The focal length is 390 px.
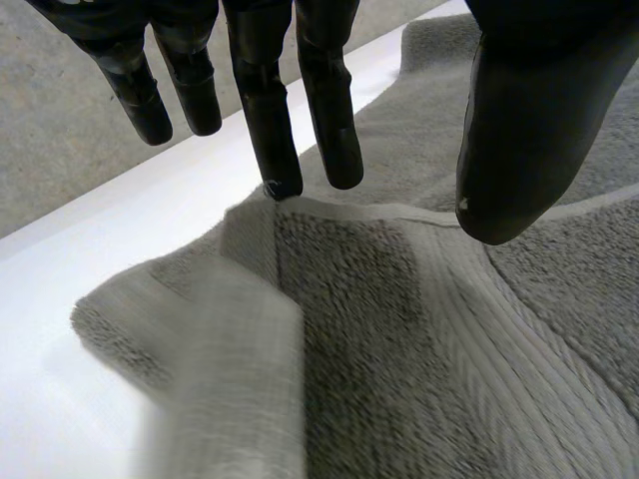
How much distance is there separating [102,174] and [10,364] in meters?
0.377

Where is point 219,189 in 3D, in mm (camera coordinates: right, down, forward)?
(-110, -58, 424)

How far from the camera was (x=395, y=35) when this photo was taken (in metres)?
0.758

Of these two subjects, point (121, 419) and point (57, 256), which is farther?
point (57, 256)

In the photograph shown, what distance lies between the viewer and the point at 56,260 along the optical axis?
1.275ft

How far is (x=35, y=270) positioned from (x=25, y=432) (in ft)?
0.696

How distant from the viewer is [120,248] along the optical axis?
1.250 feet

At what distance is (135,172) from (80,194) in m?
0.087

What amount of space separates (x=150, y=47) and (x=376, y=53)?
0.368 meters

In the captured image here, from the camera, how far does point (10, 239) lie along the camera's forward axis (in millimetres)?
525

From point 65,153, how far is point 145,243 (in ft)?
0.960

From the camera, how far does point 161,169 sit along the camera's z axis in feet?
1.818

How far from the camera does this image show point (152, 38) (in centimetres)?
57.3

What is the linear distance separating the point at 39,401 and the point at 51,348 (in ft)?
0.169

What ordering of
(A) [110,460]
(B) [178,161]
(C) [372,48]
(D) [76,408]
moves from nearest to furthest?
(A) [110,460]
(D) [76,408]
(B) [178,161]
(C) [372,48]

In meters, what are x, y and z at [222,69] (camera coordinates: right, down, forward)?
(-0.162, -0.287, 0.644)

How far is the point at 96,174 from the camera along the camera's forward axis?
0.584 meters

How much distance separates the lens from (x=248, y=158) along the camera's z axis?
0.472 m

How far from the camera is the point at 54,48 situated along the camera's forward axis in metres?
0.513

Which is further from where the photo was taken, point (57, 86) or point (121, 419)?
point (57, 86)

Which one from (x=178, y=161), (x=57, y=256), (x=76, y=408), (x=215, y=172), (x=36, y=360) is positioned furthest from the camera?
(x=178, y=161)

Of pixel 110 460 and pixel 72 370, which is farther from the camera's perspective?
pixel 72 370

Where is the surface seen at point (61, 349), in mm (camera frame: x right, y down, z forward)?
(-184, 76, 276)
